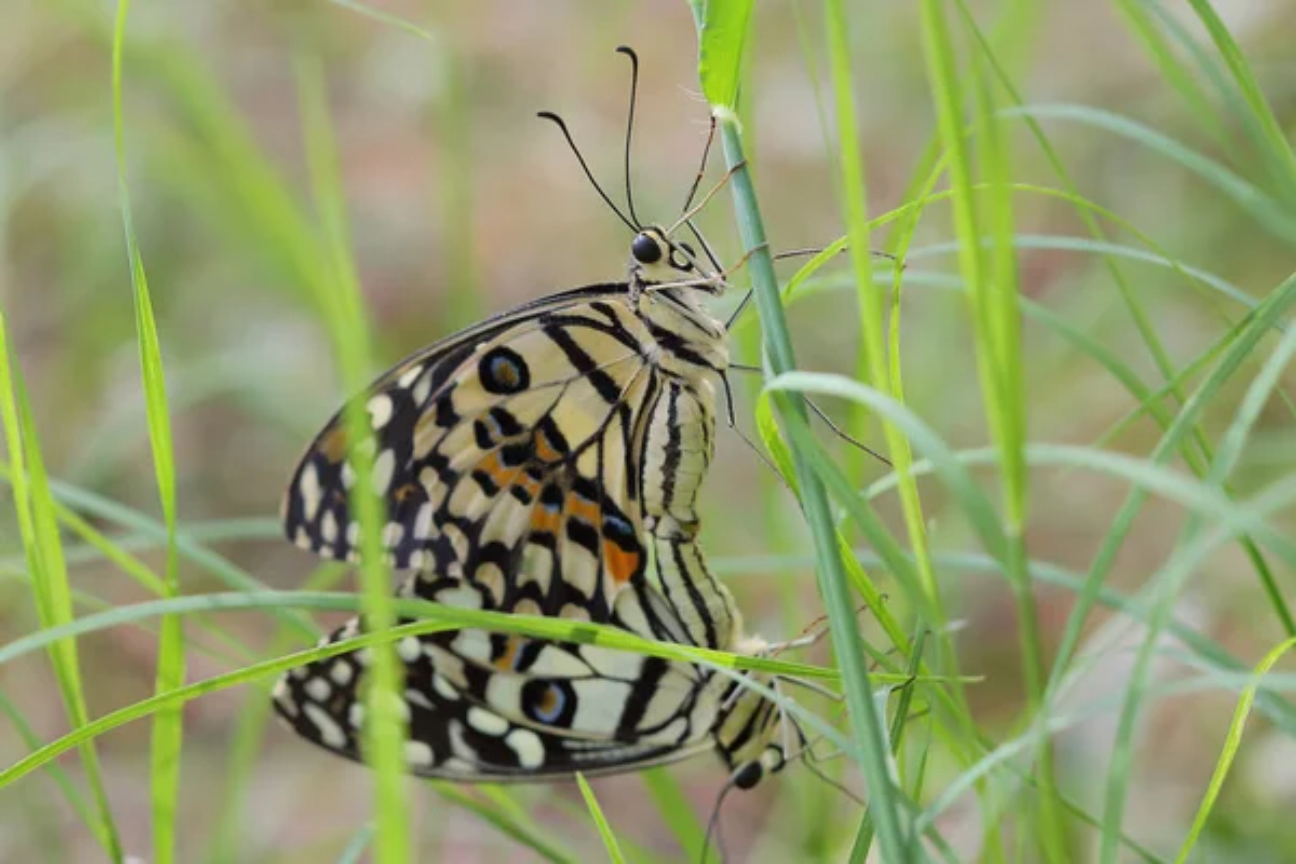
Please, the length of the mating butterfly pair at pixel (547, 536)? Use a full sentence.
Taking its longest dimension, the mating butterfly pair at pixel (547, 536) measures about 6.6 centimeters.
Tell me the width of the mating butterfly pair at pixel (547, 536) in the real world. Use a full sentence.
For the mating butterfly pair at pixel (547, 536), the width is 4.1 centimeters.
